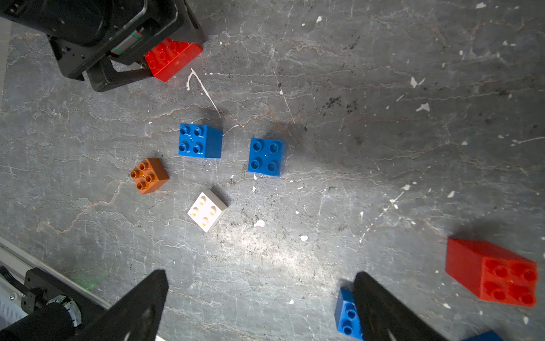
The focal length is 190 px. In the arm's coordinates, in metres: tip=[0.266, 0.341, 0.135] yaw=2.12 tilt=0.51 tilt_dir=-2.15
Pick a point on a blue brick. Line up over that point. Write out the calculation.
Blue brick: pixel (200, 141)
Spot straight below the gripper: (289, 218)
Gap right in the image ≈ -0.087 m
Gap up in the image ≈ 0.078 m
Image right, in the arm's axes = (cos(yaw), sin(yaw)) = (cos(2.12), sin(2.12)) = (-0.522, 0.853)
Image up, in the arm's axes = (-sin(yaw), cos(yaw)) = (-0.853, -0.522)
Move = gap right × image right + gap up × image up = -0.087 × (-0.522, 0.853) + 0.078 × (-0.853, -0.522) = (-0.021, -0.115) m
Goal = tip + move = (0.266, 0.341) + (-0.021, -0.115) = (0.245, 0.226) m
Length of the move = √((-0.021)² + (-0.115)²) = 0.117 m
Lined up to begin with (within 0.02 m)? 0.117 ≥ 0.02, so no
